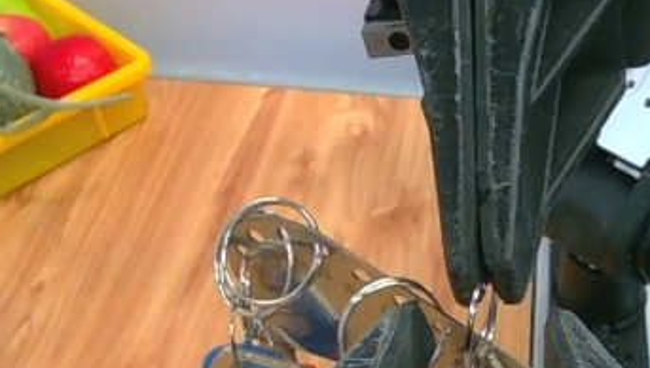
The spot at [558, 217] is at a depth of 49.6 centimetres.
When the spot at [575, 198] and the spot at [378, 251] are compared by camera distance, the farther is the spot at [378, 251].
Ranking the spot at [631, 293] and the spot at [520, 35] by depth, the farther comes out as the spot at [631, 293].
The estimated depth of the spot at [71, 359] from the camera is 60.4 centimetres.
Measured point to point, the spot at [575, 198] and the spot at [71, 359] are 36.4 centimetres apart.
